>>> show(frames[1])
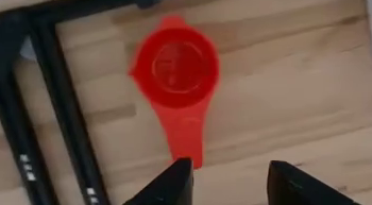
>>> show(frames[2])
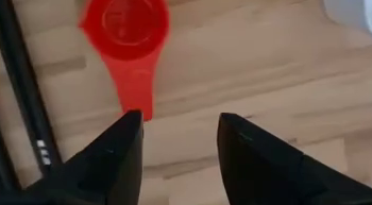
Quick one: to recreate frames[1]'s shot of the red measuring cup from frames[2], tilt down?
no
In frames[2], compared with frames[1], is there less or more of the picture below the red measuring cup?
more
